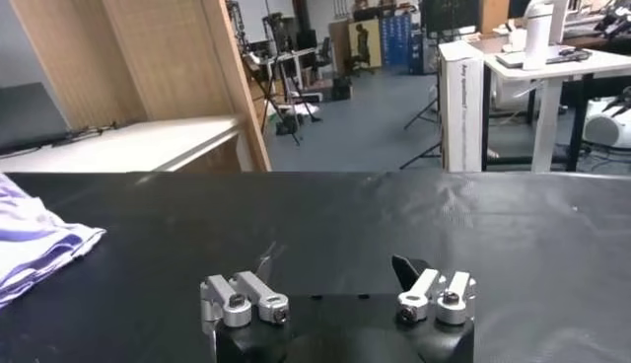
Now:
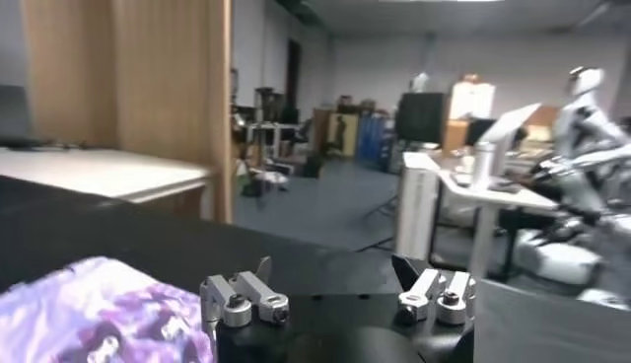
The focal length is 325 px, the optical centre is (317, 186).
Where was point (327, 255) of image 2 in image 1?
[373, 182]
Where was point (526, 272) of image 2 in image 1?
[599, 147]
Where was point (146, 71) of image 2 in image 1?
[144, 31]
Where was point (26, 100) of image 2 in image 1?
[48, 94]
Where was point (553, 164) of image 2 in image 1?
[627, 10]
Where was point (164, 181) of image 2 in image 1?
[196, 141]
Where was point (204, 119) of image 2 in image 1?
[217, 67]
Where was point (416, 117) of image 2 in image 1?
[445, 0]
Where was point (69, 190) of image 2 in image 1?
[110, 173]
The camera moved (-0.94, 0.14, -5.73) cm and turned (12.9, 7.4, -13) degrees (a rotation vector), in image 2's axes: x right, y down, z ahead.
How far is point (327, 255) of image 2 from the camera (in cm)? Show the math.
Match in image 1: (373, 182)
Lens distortion: small
Corrected for the turn = (373, 182) rotated by (-12.9, -7.4, 13) degrees = (323, 263)
Shift in y = 263 - 255 = 8 px, too small to triangulate
Estimated depth ≈ 60.5 cm
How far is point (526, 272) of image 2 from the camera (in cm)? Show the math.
Match in image 1: (599, 147)
Lens distortion: small
Corrected for the turn = (599, 147) rotated by (-12.9, -7.4, 13) degrees = (531, 275)
Shift in x = 531 - 526 = 5 px, too small to triangulate
Estimated depth ≈ 242.2 cm
